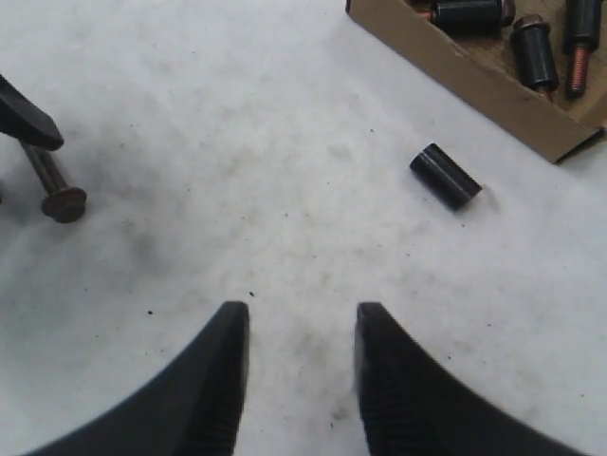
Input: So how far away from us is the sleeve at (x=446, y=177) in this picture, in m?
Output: Roughly 0.231 m from the viewpoint.
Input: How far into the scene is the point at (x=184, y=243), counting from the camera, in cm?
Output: 23.5 cm.
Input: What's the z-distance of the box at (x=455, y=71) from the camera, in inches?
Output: I'd estimate 9.6 in.
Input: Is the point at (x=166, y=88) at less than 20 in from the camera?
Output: yep
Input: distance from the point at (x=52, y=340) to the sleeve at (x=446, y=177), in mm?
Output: It comes to 204 mm.
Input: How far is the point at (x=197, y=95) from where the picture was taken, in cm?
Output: Its depth is about 26.2 cm.
